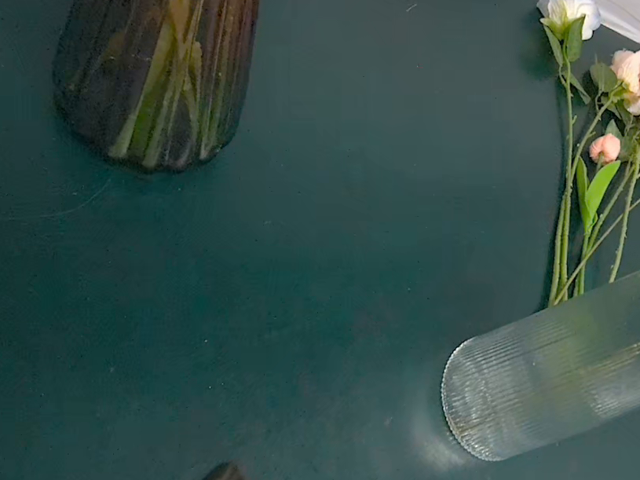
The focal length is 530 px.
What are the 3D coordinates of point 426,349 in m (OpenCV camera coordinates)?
(0.082, 0.078, 0.404)

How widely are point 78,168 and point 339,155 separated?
0.17 m

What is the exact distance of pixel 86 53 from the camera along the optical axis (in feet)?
1.09

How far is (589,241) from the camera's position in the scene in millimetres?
517

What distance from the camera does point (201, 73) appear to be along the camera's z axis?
1.060 feet

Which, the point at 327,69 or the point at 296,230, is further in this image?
the point at 327,69

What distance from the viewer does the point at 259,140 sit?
0.42 meters

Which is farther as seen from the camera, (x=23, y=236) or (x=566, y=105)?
(x=566, y=105)

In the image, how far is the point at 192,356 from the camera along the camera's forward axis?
0.35m

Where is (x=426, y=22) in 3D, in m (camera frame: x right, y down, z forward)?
(0.112, -0.220, 0.549)

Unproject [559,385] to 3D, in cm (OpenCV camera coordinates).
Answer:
(14.2, 8.3, 29.6)

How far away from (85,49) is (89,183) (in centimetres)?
7.8

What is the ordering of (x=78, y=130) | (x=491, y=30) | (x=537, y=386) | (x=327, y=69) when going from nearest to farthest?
(x=537, y=386)
(x=78, y=130)
(x=327, y=69)
(x=491, y=30)

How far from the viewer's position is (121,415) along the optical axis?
33.3 cm

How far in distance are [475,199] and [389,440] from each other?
218 millimetres

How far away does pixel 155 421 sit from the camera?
0.34 m

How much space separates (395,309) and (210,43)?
212 millimetres

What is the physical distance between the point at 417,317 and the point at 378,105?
18.5 cm

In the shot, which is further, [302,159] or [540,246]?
[540,246]

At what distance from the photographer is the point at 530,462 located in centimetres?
39.8

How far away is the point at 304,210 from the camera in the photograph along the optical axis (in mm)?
414

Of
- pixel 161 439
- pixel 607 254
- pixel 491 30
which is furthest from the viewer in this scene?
pixel 491 30
